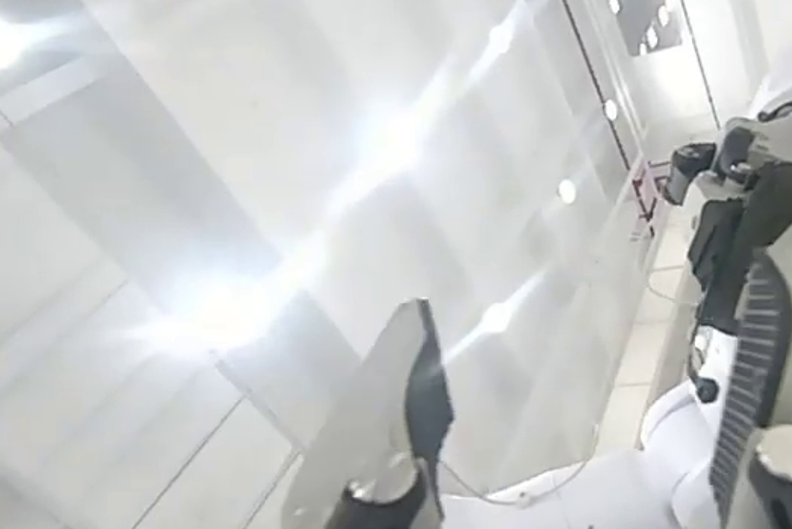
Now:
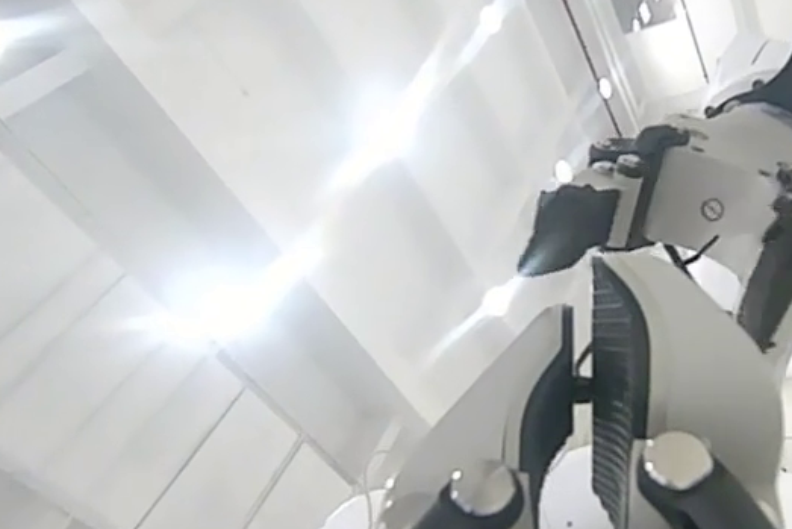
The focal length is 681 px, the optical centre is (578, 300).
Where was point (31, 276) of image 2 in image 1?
[35, 279]
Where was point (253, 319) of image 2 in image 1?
[254, 328]
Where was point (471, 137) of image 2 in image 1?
[477, 154]
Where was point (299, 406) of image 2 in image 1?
[296, 418]
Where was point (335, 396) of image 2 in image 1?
[333, 408]
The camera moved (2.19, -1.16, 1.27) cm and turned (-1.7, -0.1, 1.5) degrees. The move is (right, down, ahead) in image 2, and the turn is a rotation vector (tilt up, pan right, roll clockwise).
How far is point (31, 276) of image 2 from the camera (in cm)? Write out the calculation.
Same point in image 1: (35, 279)
Lens distortion: small
Without the rotation = (35, 279) rotated by (1.7, 0.1, -1.5) degrees = (36, 273)
Disparity in x = 36 - 31 = 5 px, too small to triangulate
Estimated depth ≈ 392.3 cm
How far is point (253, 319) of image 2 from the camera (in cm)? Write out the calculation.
Same point in image 1: (254, 328)
Lens distortion: small
Without the rotation = (254, 328) rotated by (1.7, 0.1, -1.5) degrees = (256, 316)
Disparity in x = 256 - 253 = 3 px, too small to triangulate
Estimated depth ≈ 483.3 cm
